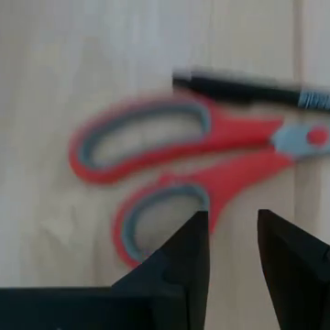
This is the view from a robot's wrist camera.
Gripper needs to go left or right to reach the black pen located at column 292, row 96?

Right.

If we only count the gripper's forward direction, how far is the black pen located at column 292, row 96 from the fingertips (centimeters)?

6.0 cm.

